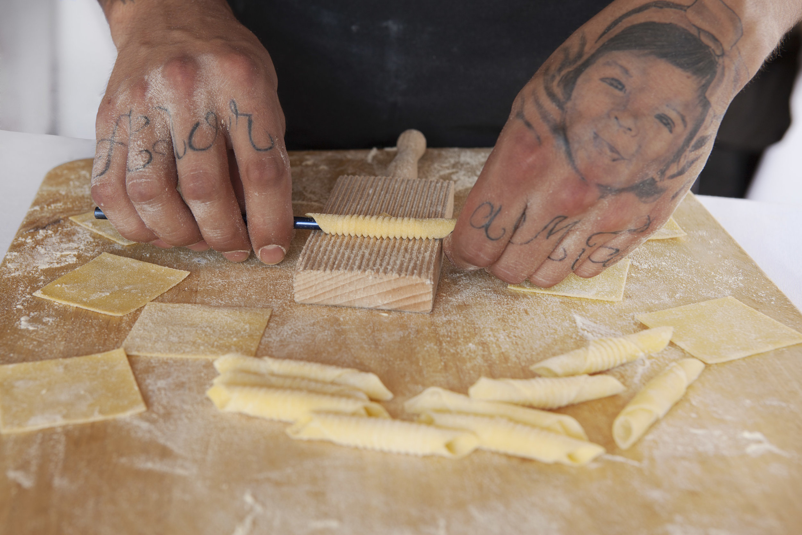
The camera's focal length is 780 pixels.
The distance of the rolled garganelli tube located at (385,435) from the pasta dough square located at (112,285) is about 160 millimetres.
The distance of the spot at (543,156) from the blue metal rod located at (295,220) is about 122 millimetres.
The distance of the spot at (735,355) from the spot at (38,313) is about 296 millimetres.
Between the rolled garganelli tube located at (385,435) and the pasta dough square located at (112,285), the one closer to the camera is the rolled garganelli tube.
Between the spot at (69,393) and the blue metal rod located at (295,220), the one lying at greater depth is the blue metal rod located at (295,220).
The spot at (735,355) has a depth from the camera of 321 millimetres.
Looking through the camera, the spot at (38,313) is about 339 millimetres away.
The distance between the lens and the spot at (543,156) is 324 millimetres.
